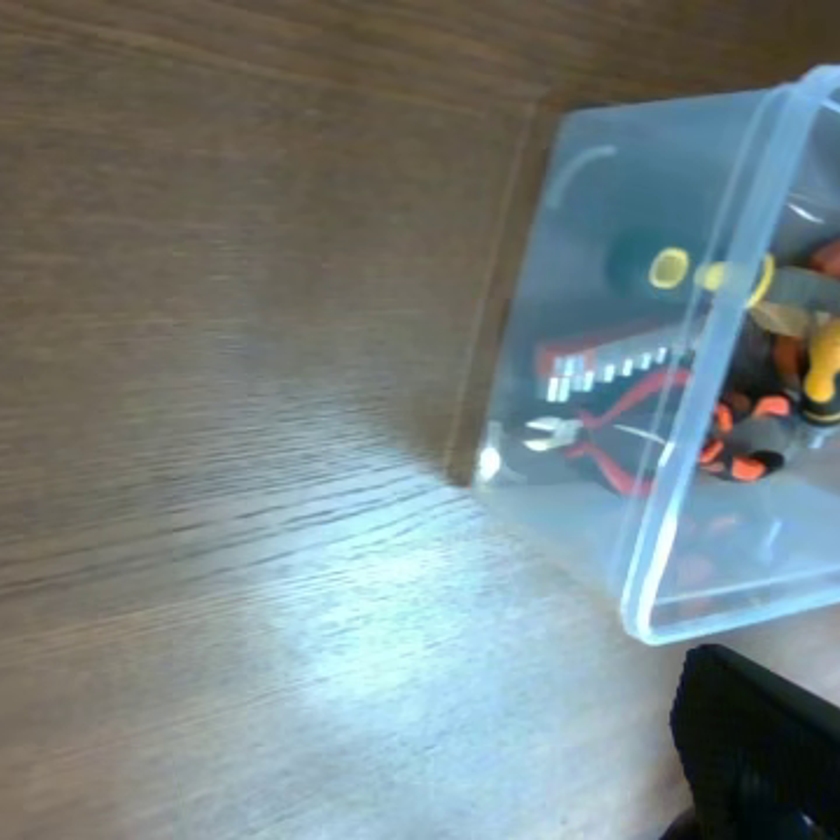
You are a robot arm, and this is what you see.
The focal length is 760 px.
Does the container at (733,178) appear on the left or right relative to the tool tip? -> Right.
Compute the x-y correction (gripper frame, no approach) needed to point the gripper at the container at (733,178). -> Right: 12.6 centimeters and up: 3.8 centimeters.
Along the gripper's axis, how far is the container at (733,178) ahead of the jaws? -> Approx. 17.0 centimeters.
